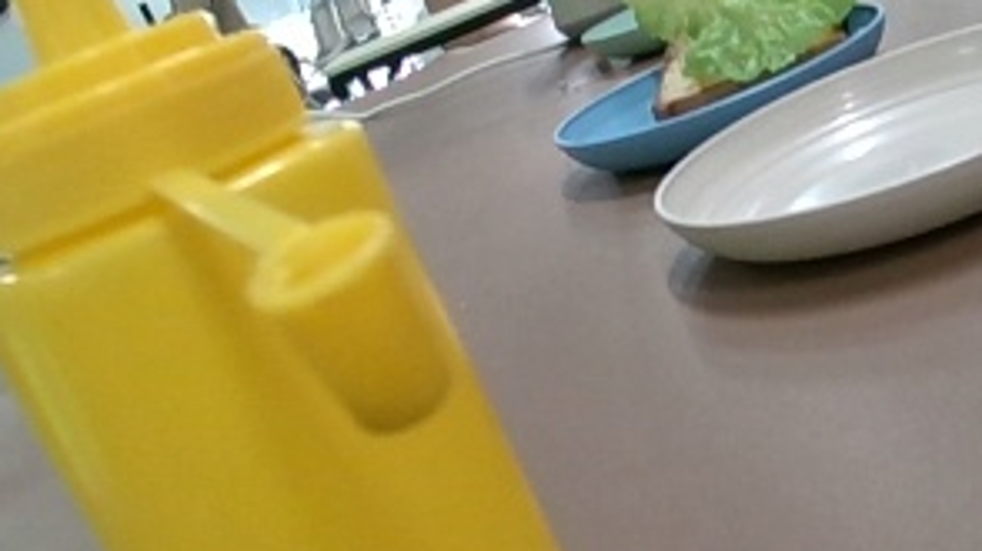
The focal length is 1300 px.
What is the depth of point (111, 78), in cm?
12.7
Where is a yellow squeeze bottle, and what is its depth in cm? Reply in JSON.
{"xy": [212, 318], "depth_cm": 12.6}
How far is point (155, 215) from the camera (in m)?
0.125
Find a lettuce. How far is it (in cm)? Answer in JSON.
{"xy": [739, 18], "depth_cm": 71.7}
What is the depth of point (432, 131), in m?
1.150
